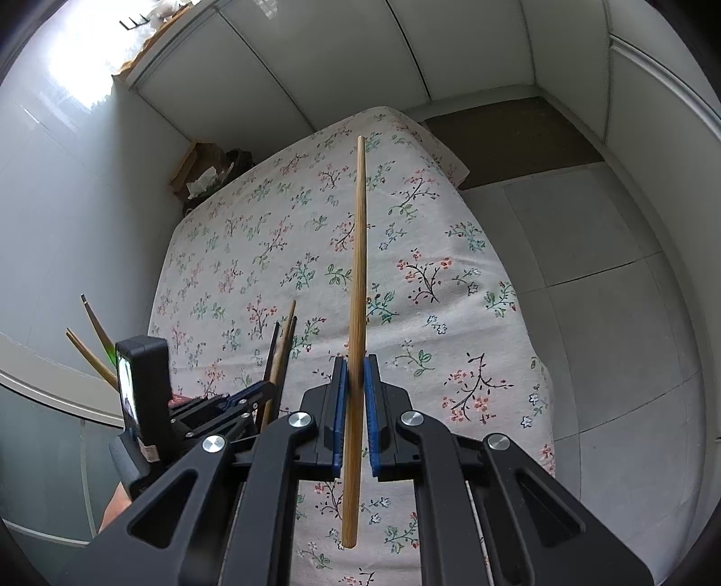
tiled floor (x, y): (586, 270)
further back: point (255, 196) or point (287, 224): point (255, 196)
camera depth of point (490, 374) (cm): 18.9
